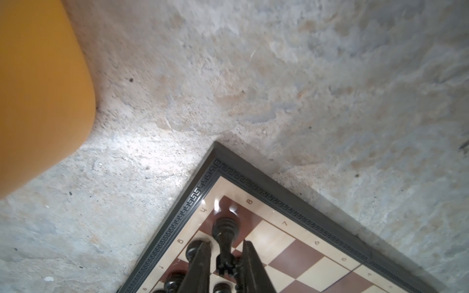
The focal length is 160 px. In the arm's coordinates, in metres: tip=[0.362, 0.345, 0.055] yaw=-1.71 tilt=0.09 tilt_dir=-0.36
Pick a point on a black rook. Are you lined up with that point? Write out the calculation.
Black rook: pixel (226, 225)
Spot straight below the gripper: (224, 252)
Error right in the image: about 0.001 m
Error up in the image: about 0.005 m
Image right, in the arm's axes = (cos(yaw), sin(yaw)) = (cos(-1.71), sin(-1.71)) = (-0.139, -0.990)
Image up, in the arm's axes = (-sin(yaw), cos(yaw)) = (0.990, -0.139)
Move = error right * image right + error up * image up = 0.001 * (-0.139, -0.990) + 0.005 * (0.990, -0.139) = (0.005, -0.002) m
New position = tip + move = (0.362, 0.345) + (0.005, -0.002) = (0.367, 0.343) m
Length of the move = sqrt(0.005^2 + (-0.002)^2) = 0.005 m
Lined up (within 0.02 m)? 0.005 < 0.02, so yes
